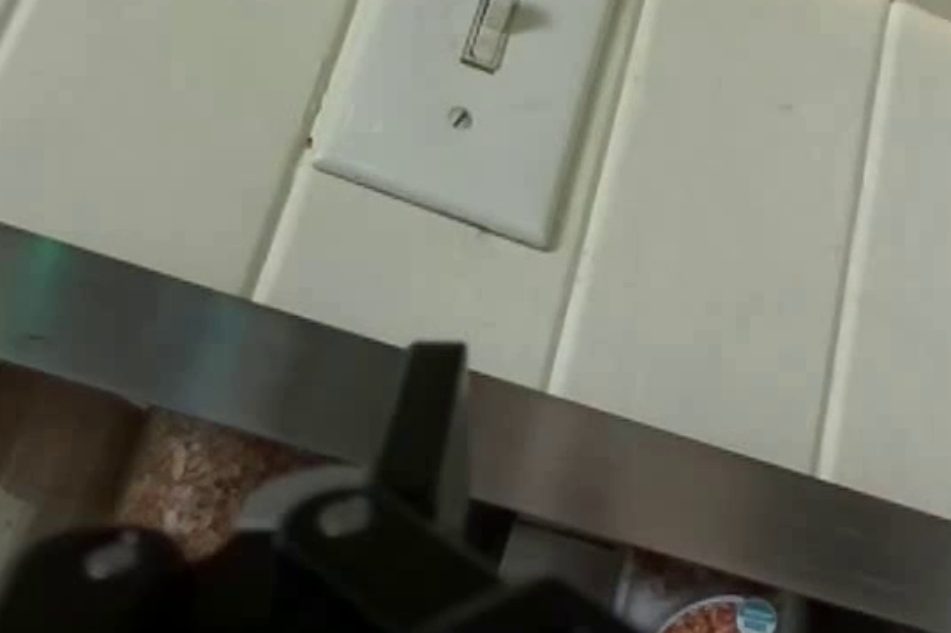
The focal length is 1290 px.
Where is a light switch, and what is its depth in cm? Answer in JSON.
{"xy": [461, 83], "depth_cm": 37.0}
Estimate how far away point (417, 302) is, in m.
0.35
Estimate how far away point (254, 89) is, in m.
0.35
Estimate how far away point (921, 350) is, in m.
0.39
